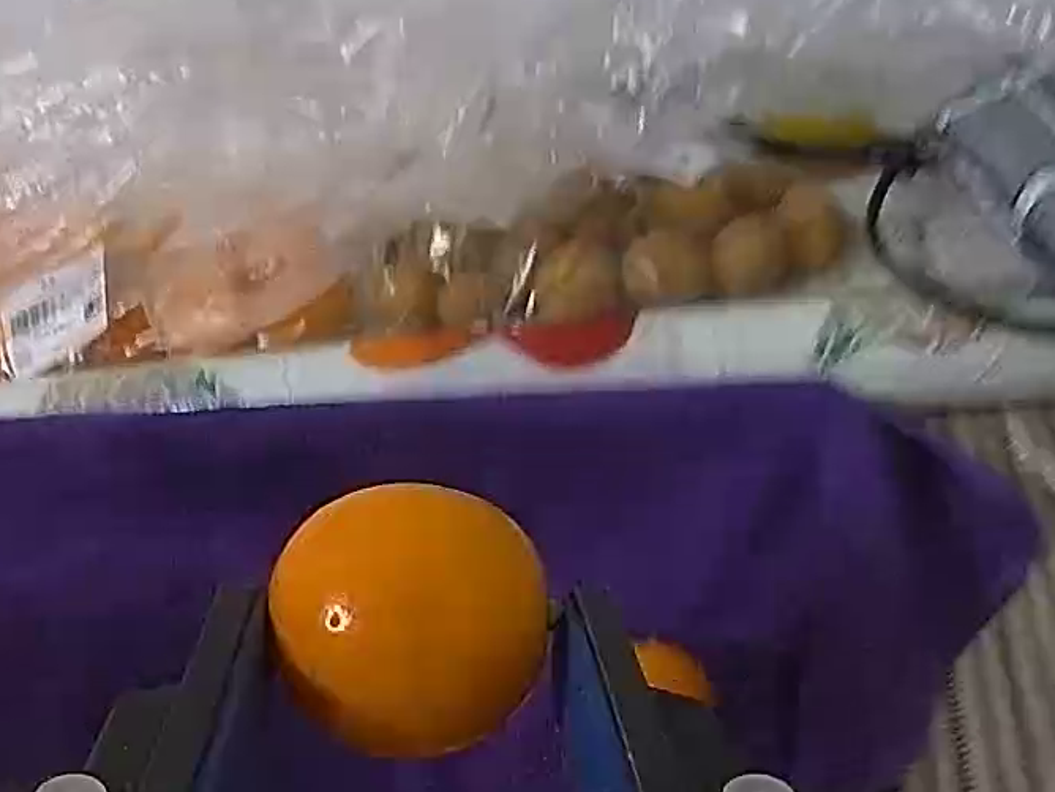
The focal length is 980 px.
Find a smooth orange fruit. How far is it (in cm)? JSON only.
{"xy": [408, 620], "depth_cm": 10.4}
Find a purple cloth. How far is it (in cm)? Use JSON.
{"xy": [112, 509], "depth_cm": 28.0}
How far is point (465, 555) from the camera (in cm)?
11.0
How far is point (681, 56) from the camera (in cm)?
23.9
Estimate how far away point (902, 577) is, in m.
0.171
